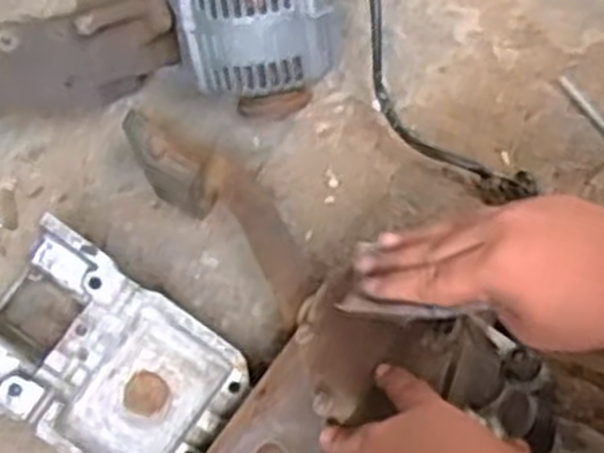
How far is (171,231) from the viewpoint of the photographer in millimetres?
796

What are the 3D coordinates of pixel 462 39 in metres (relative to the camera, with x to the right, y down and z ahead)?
(0.145, -0.170, 0.862)

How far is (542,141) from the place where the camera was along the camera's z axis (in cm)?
81.7

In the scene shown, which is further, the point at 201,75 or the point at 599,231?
the point at 201,75

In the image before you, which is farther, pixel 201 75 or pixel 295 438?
pixel 201 75

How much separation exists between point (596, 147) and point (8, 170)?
1.656 feet

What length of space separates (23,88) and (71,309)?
0.591ft

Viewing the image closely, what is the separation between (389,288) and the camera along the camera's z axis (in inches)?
21.76

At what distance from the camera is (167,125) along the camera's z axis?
0.83 metres

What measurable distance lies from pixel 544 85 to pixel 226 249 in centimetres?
31.2

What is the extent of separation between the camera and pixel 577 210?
1.670ft

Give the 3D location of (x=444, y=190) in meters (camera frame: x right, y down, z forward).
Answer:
(0.121, -0.031, 0.812)

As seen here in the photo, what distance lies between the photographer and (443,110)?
2.771ft

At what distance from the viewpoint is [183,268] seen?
0.78 metres

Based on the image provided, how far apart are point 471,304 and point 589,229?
75 mm

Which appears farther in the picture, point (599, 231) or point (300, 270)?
point (300, 270)

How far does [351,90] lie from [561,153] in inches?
7.50

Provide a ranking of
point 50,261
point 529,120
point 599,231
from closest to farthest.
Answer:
1. point 599,231
2. point 50,261
3. point 529,120

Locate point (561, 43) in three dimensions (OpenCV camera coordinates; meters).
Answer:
(0.233, -0.164, 0.849)

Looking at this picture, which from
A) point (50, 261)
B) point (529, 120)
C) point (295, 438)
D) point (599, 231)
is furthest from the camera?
point (529, 120)

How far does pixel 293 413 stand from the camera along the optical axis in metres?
0.67

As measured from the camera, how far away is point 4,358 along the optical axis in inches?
28.52

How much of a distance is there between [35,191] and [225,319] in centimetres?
20.6
